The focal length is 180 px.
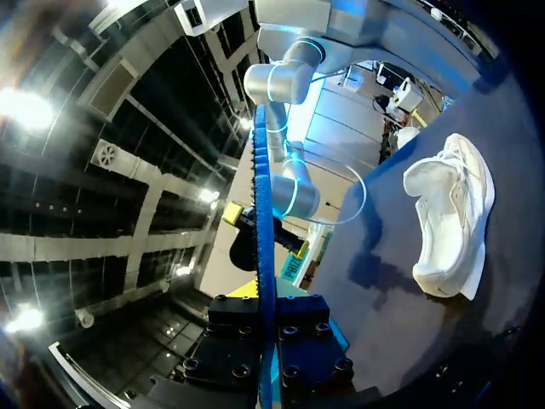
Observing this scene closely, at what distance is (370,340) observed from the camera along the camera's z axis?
282 mm

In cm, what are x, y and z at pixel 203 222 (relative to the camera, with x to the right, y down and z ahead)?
(-284.2, 59.3, 715.4)

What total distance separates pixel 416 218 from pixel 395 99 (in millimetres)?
2318

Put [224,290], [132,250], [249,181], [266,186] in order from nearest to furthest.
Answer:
[266,186], [249,181], [224,290], [132,250]

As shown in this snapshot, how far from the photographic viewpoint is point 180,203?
5618 millimetres

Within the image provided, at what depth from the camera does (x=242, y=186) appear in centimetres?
233.9

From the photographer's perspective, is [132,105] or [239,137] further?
[239,137]

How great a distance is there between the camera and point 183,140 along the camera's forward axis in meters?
4.647

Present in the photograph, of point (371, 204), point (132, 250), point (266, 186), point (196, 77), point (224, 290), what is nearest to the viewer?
point (266, 186)

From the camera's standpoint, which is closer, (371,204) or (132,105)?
(371,204)

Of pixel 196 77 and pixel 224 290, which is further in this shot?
pixel 196 77

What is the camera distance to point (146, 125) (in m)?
3.290

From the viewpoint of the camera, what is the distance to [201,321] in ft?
19.888

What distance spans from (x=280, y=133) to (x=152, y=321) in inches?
335.47

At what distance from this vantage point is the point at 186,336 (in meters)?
5.573

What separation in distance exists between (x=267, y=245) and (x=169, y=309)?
873.5 centimetres

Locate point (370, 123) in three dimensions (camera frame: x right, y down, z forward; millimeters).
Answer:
(1516, -1297, 2239)

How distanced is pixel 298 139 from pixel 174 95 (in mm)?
3878

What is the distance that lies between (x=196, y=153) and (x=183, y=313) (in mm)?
6515

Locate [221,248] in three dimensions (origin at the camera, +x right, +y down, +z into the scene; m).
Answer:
(-0.712, 0.575, 2.497)

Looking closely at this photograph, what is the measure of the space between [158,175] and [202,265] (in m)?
4.422

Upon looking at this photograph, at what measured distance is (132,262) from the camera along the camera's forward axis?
4.236 m

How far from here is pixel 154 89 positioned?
284.9cm
